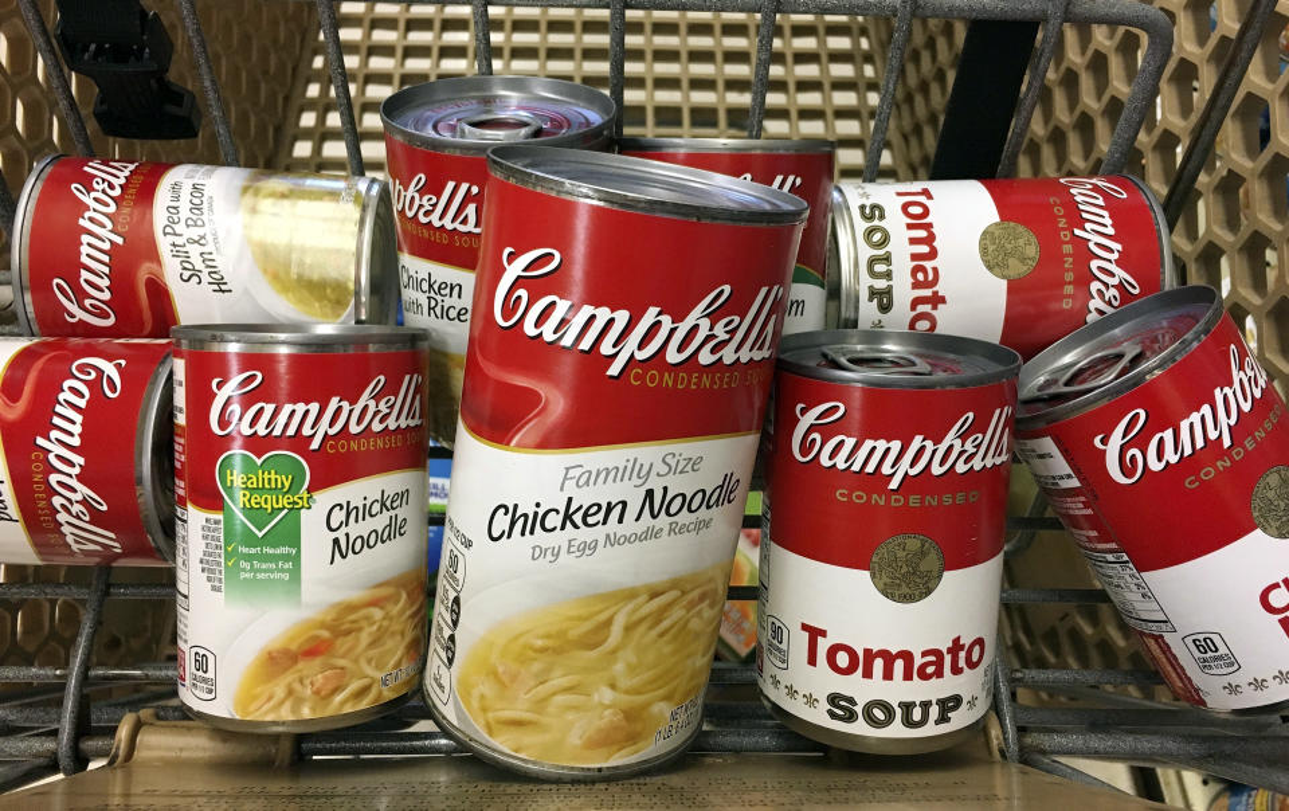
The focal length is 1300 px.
Query: For a two-finger grasp, how wide is the campbell's soup can @ (602, 453)? Use mm. Roughly is fine.
Result: About 68 mm
Query: Work out how long the campbell's soup can @ (602, 453) is. Use mm. Roughly is fine.
Result: About 144 mm
Query: How far does the can lid @ (646, 185) lie from the point of view of this shot? Use mm. Roughly is fine.
Result: About 321 mm
Query: What is the maximum extent of the can lid @ (646, 185)? Use mm. Roughly is fine.
Result: About 78 mm
